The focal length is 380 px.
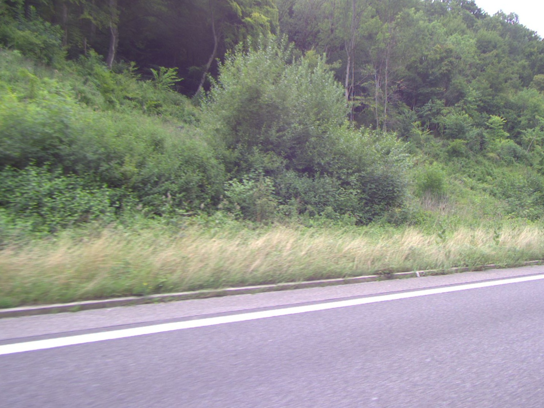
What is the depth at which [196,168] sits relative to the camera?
38.3 ft

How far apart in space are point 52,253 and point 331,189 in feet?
33.2

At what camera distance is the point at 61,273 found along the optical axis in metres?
6.00

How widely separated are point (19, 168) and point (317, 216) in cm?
839

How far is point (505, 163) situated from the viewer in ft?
197

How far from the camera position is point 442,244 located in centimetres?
1063

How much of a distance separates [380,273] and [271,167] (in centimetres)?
726

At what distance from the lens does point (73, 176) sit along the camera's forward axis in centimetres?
979

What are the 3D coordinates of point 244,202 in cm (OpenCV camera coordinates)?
(-87, -5, 1207)

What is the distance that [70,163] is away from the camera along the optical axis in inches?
389

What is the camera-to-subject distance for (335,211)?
13.3 metres

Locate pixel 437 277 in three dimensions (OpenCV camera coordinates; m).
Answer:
(3.89, 1.65, 8.61)

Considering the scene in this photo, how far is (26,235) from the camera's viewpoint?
7495 mm

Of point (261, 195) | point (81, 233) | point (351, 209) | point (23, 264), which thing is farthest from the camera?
point (351, 209)

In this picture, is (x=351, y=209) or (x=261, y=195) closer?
(x=261, y=195)

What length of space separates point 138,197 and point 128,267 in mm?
4440

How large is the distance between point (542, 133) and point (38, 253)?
7270 cm

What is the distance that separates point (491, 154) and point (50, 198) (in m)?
65.0

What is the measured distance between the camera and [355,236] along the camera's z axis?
1101cm

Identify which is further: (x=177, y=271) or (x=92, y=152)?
(x=92, y=152)

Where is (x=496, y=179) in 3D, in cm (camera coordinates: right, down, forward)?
(3276, -342, 5358)

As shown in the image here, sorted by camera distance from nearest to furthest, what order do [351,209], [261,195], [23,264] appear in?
[23,264]
[261,195]
[351,209]

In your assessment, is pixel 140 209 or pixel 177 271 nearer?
pixel 177 271
